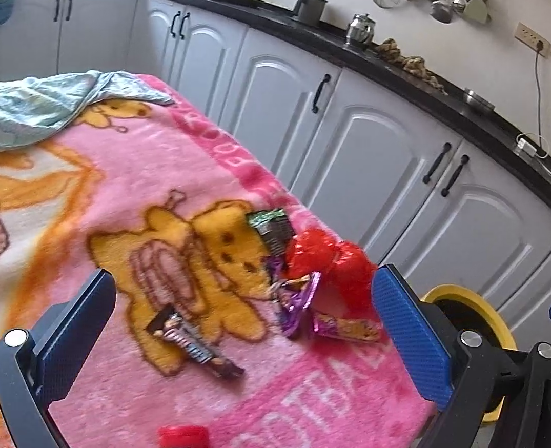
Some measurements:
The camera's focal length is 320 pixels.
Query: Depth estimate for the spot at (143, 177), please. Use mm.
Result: 372
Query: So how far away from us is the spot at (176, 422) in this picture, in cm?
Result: 19
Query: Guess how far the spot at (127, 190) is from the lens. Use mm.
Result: 343
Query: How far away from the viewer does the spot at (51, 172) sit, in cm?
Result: 31
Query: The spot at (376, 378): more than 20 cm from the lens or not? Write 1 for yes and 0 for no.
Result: 1
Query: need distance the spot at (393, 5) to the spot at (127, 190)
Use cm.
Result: 135
